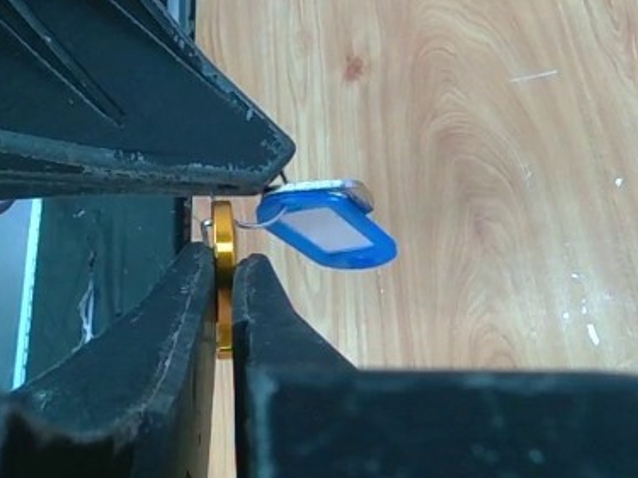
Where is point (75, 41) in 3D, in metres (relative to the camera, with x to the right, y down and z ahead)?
(-0.052, -0.042, 0.150)

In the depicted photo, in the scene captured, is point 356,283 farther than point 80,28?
Yes

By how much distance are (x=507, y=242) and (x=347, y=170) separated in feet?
0.322

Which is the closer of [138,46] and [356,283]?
[138,46]

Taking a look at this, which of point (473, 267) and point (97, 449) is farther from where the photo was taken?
point (473, 267)

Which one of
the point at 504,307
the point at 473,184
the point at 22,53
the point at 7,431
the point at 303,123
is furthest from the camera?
the point at 303,123

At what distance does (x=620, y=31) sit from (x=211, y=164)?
0.284 meters

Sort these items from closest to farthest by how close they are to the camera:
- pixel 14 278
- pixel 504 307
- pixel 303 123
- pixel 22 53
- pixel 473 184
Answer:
pixel 22 53
pixel 504 307
pixel 473 184
pixel 303 123
pixel 14 278

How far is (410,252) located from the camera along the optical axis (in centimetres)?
37.6

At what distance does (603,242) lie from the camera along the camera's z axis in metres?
0.336

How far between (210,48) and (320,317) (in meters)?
0.212

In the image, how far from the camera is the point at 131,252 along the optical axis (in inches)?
18.10

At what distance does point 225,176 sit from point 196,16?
1.285ft

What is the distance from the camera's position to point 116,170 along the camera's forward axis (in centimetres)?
14.3

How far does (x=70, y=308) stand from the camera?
0.466m

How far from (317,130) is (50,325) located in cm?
21.7

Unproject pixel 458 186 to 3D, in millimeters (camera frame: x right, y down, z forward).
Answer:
(69, -27, 375)

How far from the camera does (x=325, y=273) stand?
39.4 centimetres

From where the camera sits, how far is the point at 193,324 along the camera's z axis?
10.3 centimetres

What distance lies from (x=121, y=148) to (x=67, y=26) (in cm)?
3.2

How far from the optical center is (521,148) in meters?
0.365

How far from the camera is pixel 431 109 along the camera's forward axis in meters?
0.395

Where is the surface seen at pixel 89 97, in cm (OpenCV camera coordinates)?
(-4.7, -2.9, 14.5)
